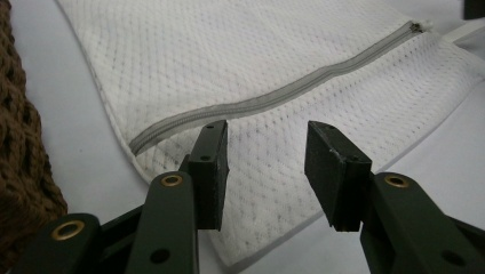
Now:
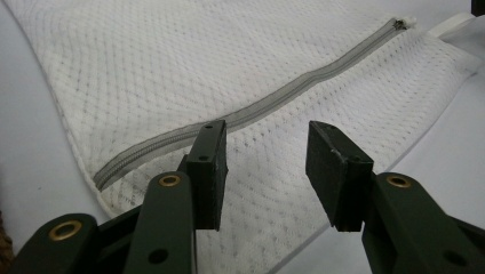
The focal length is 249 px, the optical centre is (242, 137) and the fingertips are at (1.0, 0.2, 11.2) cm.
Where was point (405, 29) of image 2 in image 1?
[421, 32]
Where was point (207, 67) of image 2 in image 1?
[231, 56]
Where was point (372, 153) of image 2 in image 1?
[382, 143]
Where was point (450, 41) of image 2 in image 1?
[464, 46]
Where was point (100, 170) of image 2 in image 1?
[135, 138]
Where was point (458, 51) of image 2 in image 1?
[471, 57]
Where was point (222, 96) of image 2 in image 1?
[245, 82]
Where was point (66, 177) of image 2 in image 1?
[104, 143]
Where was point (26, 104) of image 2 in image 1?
[68, 77]
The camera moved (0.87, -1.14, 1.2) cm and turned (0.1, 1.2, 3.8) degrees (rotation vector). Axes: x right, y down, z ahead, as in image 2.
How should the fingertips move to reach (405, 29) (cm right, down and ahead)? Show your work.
Match in image 1: (421, 32)
Lens distortion: small
Without the rotation = (421, 32) rotated by (-0.1, -1.2, -3.8) degrees = (406, 23)
Shift in y = 23 - 29 = -6 px, too small to triangulate
Depth by eye: about 21.0 cm
Right of the camera: about 13.9 cm
Down from the camera: about -9.2 cm
From the fingertips = (right, down, depth) - fingertips = (13.9, -9.2, 21.0) - (1.0, 0.2, 11.2) = (12.9, -9.4, 9.8) cm
Would the fingertips close on that exact spot? no
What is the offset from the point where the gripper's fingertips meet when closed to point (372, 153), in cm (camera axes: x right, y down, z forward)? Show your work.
Match in image 1: (382, 143)
Lens distortion: small
Without the rotation = (382, 143) rotated by (-0.1, -1.2, -3.8) degrees = (375, 134)
Shift in y = 134 - 153 = -19 px
Pixels from centre = 134 - 137 = -3 px
Depth = (focal length * move down - pixels from centre * move ahead) / shift = (249 * (-1.14) - (-3) * 1.2) / (-19) = (-283.86 - (-3.6)) / (-19) = -280.26 / (-19) = 14.8 cm
Right of the camera = (x - centre x) * depth / focal length = (372 - 242) * 14.8 / 249 = 7.7 cm
Down from the camera = (y - centre y) * depth / focal length = (153 - 137) * 14.8 / 249 = 1.0 cm
From the fingertips = (right, down, depth) - fingertips = (7.7, 1.0, 14.8) - (1.0, 0.2, 11.2) = (6.7, 0.8, 3.6) cm
Would the fingertips close on that exact spot? no
